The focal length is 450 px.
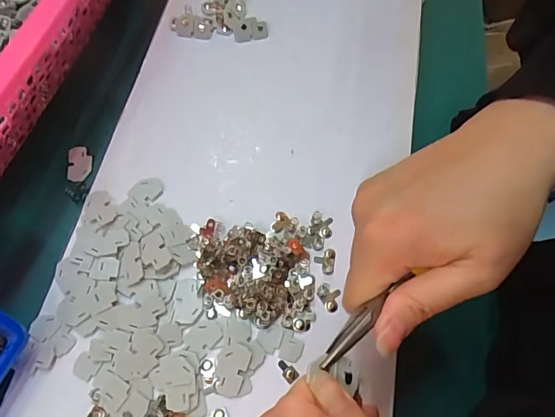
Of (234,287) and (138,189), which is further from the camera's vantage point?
(138,189)

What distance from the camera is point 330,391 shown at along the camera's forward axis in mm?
183

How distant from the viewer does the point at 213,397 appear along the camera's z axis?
0.243 meters

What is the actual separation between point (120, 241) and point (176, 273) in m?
0.040

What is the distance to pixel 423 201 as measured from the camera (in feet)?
0.663

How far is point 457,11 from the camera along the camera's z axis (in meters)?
1.142

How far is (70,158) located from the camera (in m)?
0.321

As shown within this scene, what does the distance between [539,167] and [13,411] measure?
0.944 ft

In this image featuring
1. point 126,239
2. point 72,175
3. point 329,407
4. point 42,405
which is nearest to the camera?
point 329,407

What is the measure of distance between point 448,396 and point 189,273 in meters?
0.175

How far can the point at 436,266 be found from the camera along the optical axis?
0.205 m

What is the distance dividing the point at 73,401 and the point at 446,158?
23.1 centimetres

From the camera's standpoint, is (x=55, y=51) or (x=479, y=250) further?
(x=55, y=51)

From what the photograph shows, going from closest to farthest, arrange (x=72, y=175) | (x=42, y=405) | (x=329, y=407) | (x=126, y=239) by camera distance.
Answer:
(x=329, y=407), (x=42, y=405), (x=126, y=239), (x=72, y=175)

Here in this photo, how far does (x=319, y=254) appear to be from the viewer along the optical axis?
0.922ft

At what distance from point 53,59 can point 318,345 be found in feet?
0.835

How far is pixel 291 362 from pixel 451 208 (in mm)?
124

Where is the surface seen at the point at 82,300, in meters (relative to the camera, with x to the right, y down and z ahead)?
(-0.112, 0.053, 0.257)

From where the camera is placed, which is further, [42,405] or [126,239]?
[126,239]

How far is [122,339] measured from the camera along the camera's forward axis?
24.9cm

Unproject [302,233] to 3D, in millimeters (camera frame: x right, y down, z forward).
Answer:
(16, 16, 286)

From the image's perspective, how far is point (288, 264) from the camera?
273 millimetres

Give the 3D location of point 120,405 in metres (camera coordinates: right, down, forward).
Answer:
(-0.083, 0.103, 0.236)
